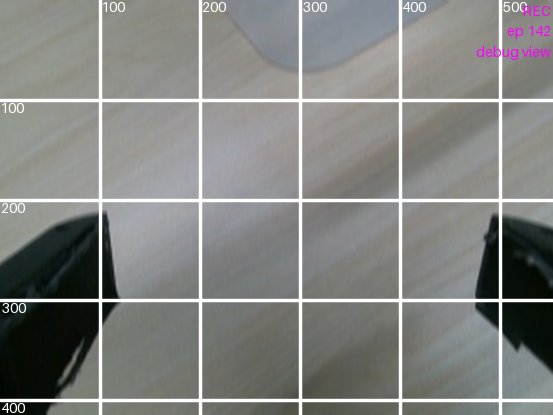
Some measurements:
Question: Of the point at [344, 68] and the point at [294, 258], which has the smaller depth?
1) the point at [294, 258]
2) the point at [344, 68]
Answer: 1

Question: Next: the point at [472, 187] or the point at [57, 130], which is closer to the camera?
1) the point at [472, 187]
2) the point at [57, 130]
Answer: 1

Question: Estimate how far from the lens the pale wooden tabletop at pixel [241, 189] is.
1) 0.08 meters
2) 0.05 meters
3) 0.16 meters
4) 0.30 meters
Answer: 3

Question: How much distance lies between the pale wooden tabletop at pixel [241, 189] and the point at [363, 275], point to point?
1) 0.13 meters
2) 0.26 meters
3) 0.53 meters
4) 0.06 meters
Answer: 4

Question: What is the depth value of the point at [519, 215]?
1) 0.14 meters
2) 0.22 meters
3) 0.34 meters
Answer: 1

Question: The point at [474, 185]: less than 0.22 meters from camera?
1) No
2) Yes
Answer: 2

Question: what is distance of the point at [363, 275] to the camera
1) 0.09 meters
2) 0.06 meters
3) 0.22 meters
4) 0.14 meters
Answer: 4

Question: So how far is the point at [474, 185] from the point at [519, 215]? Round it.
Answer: 0.02 meters

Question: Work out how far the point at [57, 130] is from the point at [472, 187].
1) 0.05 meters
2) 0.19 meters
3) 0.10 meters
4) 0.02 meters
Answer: 2

